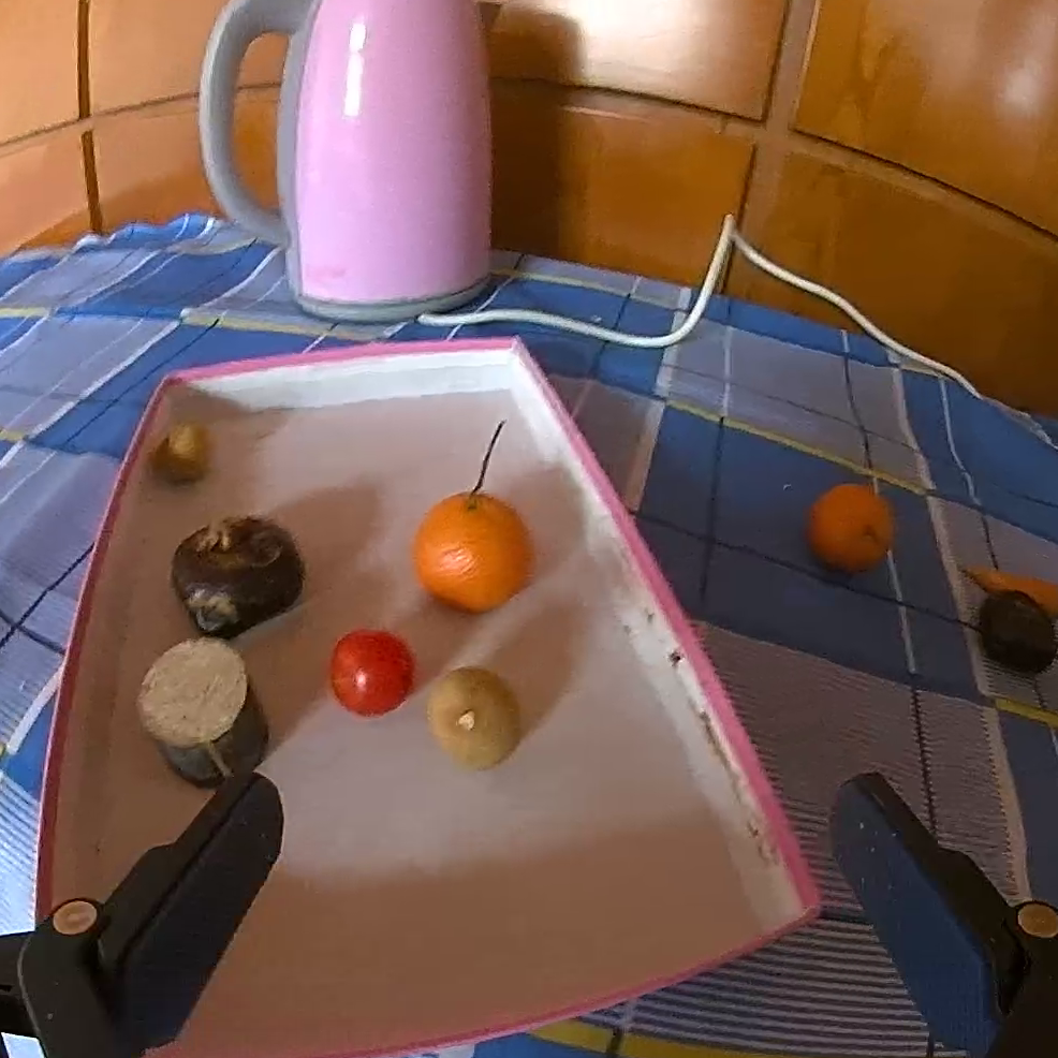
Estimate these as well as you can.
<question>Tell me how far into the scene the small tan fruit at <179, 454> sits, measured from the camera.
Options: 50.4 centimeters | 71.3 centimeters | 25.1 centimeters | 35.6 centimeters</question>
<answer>25.1 centimeters</answer>
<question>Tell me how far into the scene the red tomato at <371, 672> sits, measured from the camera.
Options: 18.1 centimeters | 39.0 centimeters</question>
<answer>18.1 centimeters</answer>
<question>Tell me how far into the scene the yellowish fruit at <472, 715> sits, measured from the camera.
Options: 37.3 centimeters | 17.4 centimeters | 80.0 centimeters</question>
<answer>17.4 centimeters</answer>
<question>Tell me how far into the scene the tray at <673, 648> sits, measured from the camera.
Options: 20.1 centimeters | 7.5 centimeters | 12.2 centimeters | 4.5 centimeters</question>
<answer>20.1 centimeters</answer>
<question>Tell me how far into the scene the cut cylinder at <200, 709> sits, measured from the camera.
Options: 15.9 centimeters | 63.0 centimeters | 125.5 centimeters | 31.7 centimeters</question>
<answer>15.9 centimeters</answer>
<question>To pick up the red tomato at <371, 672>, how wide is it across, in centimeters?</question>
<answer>2.6 centimeters.</answer>
